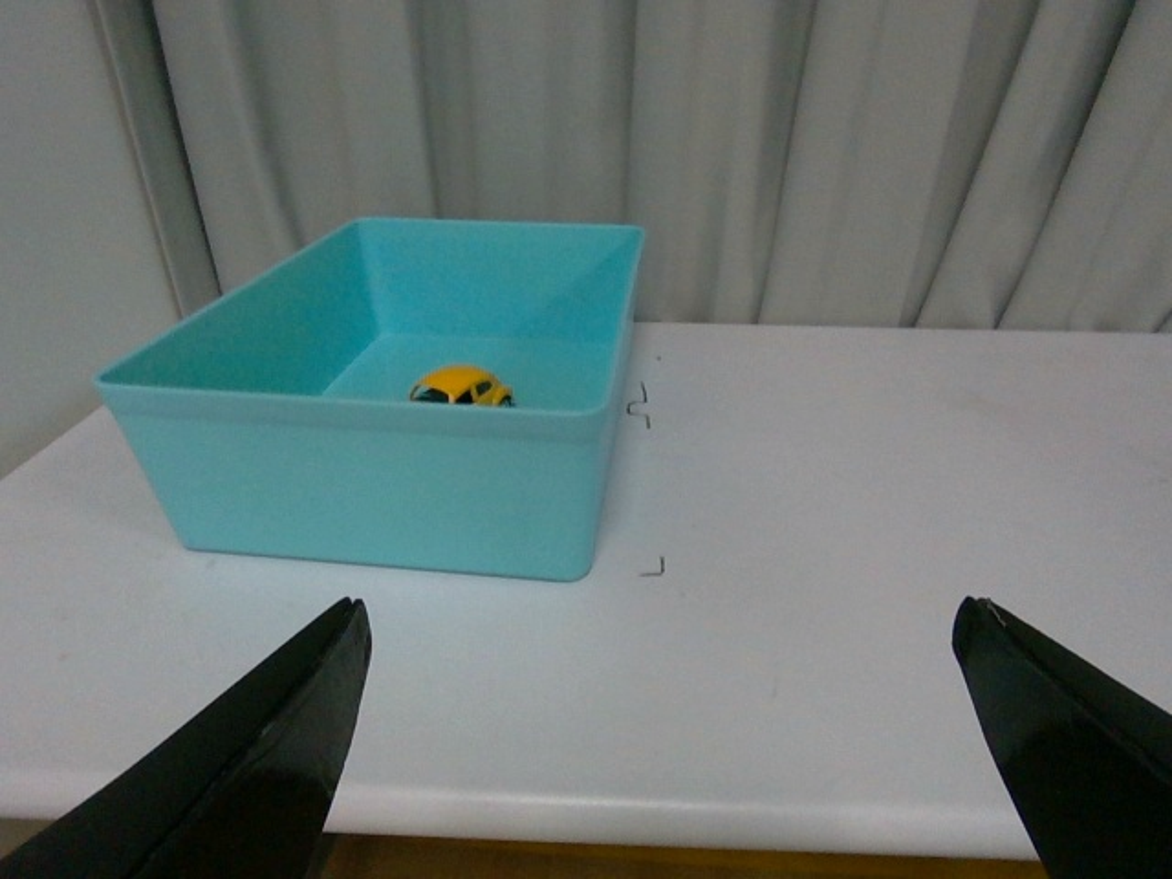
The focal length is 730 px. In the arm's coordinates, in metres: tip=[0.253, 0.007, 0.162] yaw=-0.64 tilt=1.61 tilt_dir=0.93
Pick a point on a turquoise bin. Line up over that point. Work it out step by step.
Turquoise bin: pixel (368, 484)
Where the gripper would land: below the image
Offset right in the image ~ -0.111 m
Offset up in the image ~ 0.228 m
Image right, in the arm's axes = (cos(yaw), sin(yaw)) = (cos(-0.64), sin(-0.64)) = (0.802, -0.597)
Image up, in the arm's axes = (-sin(yaw), cos(yaw)) = (0.597, 0.802)
Move = offset right * image right + offset up * image up = -0.111 * (0.802, -0.597) + 0.228 * (0.597, 0.802) = (0.047, 0.249) m
Goal = tip + move = (0.253, 0.007) + (0.047, 0.249) = (0.300, 0.256) m
Distance to move = sqrt(0.047**2 + 0.249**2) = 0.253 m
Already lined up (within 0.02 m)? 0.253 >= 0.02, so no
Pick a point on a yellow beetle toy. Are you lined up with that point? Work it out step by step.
Yellow beetle toy: pixel (460, 385)
Where the gripper would land: below the image
Offset right in the image ~ -0.090 m
Offset up in the image ~ 0.382 m
Image right, in the arm's axes = (cos(yaw), sin(yaw)) = (cos(-0.64), sin(-0.64)) = (0.802, -0.597)
Image up, in the arm's axes = (-sin(yaw), cos(yaw)) = (0.597, 0.802)
Move = offset right * image right + offset up * image up = -0.090 * (0.802, -0.597) + 0.382 * (0.597, 0.802) = (0.156, 0.360) m
Goal = tip + move = (0.253, 0.007) + (0.156, 0.360) = (0.409, 0.367) m
Distance to move = sqrt(0.156**2 + 0.360**2) = 0.392 m
Lined up (within 0.02 m)? 0.392 >= 0.02, so no
